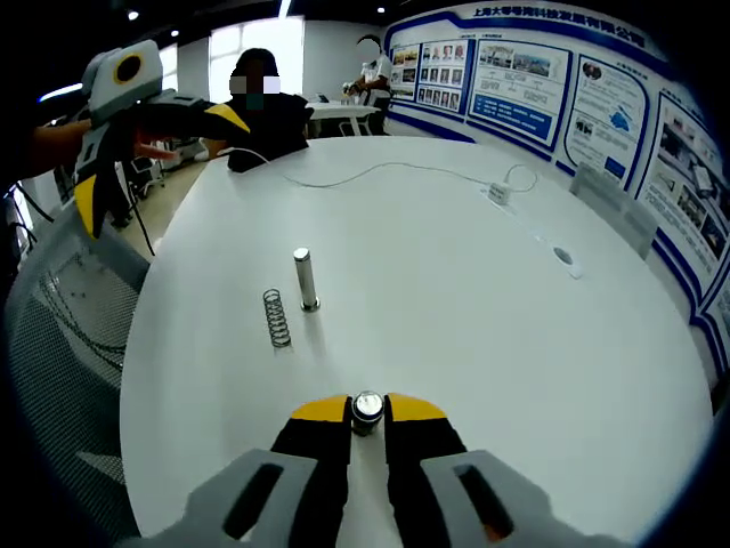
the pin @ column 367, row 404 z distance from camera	113 mm.
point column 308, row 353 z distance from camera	174 mm.
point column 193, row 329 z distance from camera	175 mm.
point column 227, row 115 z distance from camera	124 mm.
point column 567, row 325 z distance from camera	201 mm.
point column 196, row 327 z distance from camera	177 mm.
